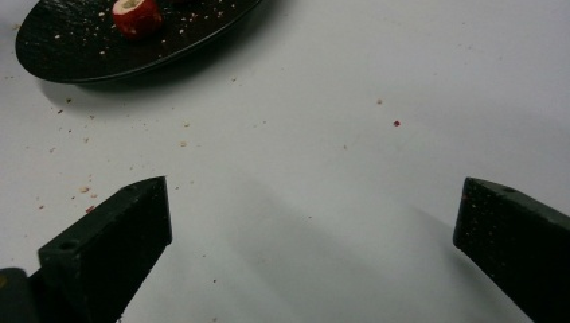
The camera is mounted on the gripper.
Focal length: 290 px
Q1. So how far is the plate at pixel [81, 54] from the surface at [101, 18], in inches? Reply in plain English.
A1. The segment joining the plate at pixel [81, 54] and the surface at [101, 18] has a length of 2.1 inches.

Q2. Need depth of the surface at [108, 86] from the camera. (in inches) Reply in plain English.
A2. From the viewpoint of this photo, the surface at [108, 86] is 7.7 inches away.

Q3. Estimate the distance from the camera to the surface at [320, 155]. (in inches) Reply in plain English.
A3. The camera sees the surface at [320, 155] at a depth of 5.2 inches.

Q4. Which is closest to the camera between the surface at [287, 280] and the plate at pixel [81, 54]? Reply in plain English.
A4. Of the two, the surface at [287, 280] and the plate at pixel [81, 54], the one nearest the camera is the surface at [287, 280].

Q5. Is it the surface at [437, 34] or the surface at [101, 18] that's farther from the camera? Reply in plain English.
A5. In this photo, of the surface at [437, 34] and the surface at [101, 18], the more distant one is the surface at [101, 18].

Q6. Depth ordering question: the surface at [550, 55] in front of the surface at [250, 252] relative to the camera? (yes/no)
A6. No.

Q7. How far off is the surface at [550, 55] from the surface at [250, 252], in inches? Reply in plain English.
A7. From the surface at [250, 252] to the surface at [550, 55] it is 6.4 inches.

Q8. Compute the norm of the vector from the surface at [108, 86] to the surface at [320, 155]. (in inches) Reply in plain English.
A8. The vector from the surface at [108, 86] to the surface at [320, 155] has a length of 6.2 inches.

